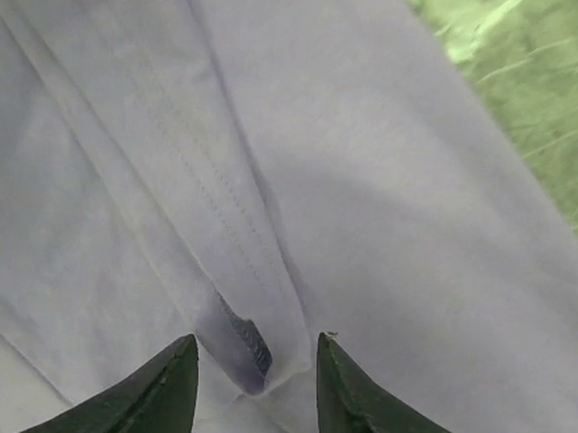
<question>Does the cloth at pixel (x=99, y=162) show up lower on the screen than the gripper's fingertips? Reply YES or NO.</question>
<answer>NO</answer>
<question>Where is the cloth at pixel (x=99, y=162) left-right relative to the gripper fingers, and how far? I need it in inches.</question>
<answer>1.9 in to the left</answer>
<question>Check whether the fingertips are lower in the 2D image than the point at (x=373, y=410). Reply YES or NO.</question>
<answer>NO</answer>
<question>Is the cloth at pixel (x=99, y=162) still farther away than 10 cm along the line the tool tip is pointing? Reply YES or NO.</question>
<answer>NO</answer>
